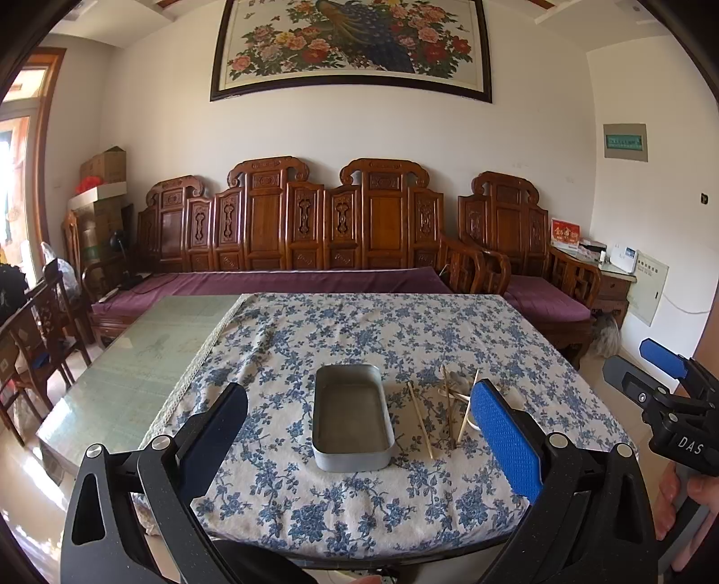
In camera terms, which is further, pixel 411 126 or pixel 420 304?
pixel 411 126

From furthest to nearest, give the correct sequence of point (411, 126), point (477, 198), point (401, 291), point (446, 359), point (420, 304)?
point (477, 198)
point (411, 126)
point (401, 291)
point (420, 304)
point (446, 359)

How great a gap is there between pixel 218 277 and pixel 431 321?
1.235m

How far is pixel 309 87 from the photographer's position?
1.267 m

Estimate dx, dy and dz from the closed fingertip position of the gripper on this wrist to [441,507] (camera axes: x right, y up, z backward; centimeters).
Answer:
(11.9, -25.4, -17.4)

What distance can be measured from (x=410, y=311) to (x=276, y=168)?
3.930 ft

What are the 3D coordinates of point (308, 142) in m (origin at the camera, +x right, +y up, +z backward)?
(-0.304, 0.975, -1.421)

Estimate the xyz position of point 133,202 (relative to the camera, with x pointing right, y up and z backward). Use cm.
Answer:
(-172.0, 78.8, -146.9)

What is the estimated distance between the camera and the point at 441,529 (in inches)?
10.69

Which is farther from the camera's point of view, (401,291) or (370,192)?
(370,192)

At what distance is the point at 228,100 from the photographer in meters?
1.259

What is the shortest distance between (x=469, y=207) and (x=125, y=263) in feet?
7.463

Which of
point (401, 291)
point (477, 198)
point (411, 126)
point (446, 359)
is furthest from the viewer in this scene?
point (477, 198)

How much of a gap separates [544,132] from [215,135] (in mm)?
2236

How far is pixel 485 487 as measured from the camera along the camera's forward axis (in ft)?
1.070

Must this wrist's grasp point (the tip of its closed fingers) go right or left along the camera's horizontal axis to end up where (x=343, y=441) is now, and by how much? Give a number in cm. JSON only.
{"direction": "left", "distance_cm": 2.6}

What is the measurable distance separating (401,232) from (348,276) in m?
0.410

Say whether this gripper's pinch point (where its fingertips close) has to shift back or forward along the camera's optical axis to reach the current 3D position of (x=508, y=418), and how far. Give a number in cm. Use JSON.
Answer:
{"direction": "back", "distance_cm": 4.7}

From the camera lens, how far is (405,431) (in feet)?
1.463

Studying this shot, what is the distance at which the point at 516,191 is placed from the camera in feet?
4.865

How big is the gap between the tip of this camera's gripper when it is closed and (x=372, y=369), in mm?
412

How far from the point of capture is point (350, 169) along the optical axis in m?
1.459

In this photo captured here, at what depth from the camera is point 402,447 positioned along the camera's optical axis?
1.356ft

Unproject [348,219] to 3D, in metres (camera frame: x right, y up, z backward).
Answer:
(-0.061, 0.499, -1.537)

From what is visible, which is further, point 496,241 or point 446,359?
point 496,241

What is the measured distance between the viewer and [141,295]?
1.200 meters

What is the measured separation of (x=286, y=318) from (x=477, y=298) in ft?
2.250
